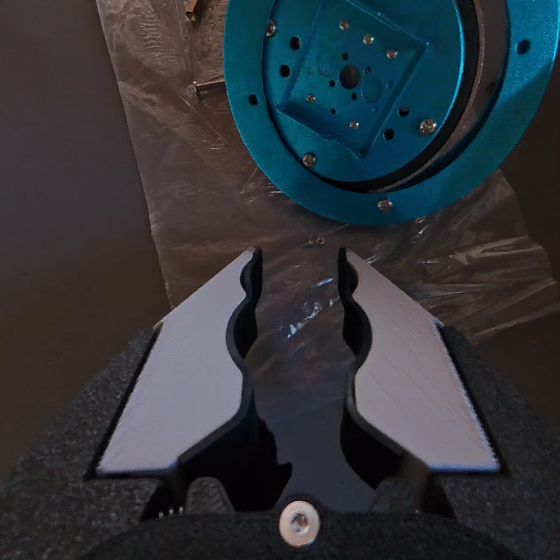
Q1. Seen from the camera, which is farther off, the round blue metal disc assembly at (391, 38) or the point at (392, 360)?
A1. I'd go with the round blue metal disc assembly at (391, 38).

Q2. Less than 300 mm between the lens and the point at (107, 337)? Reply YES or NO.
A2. YES

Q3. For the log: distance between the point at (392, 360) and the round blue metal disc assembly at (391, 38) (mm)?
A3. Straight line: 107 mm.

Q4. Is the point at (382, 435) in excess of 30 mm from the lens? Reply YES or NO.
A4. YES

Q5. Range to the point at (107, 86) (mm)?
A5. Around 206 mm.

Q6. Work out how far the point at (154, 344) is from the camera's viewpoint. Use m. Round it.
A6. Roughly 0.09 m from the viewpoint.

